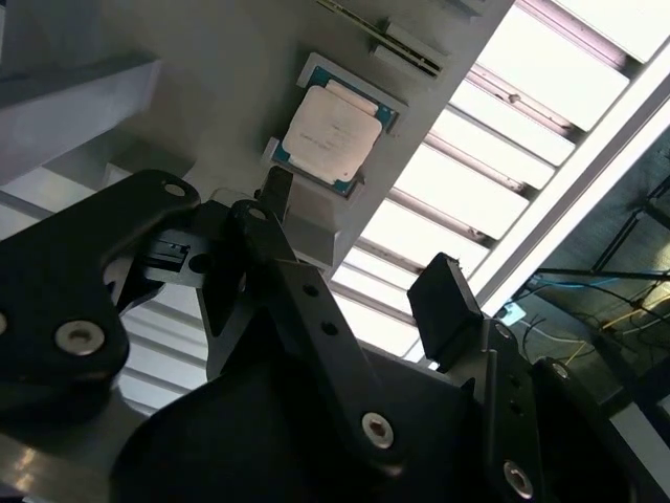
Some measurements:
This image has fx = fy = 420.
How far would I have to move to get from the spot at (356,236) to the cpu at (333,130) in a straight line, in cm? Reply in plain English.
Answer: Close to 7 cm.
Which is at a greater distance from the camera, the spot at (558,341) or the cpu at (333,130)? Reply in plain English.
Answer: The farther one is the spot at (558,341).
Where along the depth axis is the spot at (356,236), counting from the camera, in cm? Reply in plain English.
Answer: The spot at (356,236) sits about 26 cm away.
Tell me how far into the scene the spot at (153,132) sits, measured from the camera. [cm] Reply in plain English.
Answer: I'd estimate 23 cm.
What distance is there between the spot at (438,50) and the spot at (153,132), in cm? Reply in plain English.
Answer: 16 cm
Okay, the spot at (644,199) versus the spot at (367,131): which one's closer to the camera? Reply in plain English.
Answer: The spot at (367,131) is the nearer one.
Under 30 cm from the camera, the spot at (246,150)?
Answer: yes
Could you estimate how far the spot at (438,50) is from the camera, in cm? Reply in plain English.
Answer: 21 cm, roughly.
